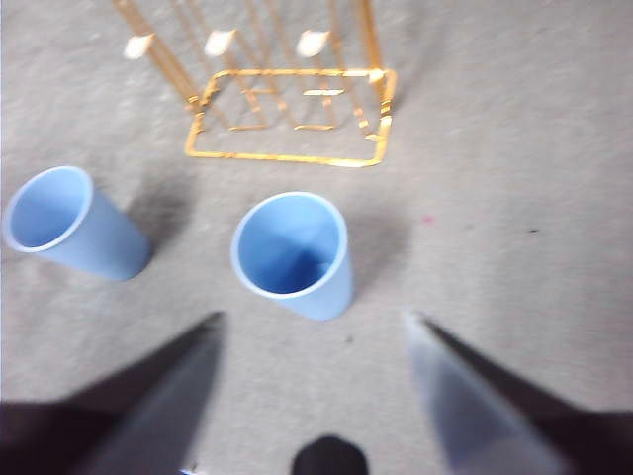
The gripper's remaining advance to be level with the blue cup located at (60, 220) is 29.1 centimetres.
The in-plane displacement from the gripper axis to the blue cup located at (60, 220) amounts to 25.2 centimetres left and 6.9 centimetres down.
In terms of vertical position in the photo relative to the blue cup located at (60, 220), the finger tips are further down.
